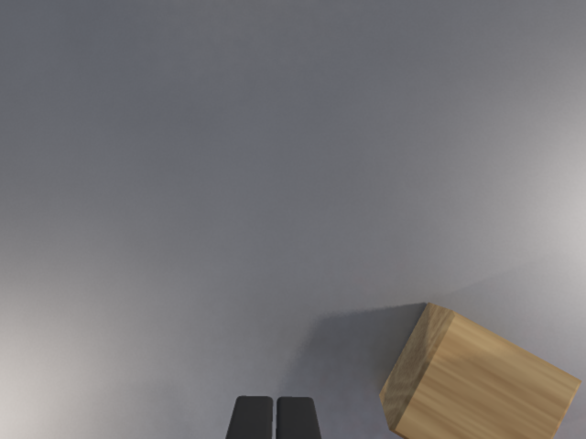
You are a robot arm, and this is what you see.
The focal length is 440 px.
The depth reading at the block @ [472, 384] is 10.5 cm.
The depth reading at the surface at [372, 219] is 14.5 cm.
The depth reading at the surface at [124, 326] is 15.0 cm.
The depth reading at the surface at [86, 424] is 14.8 cm.
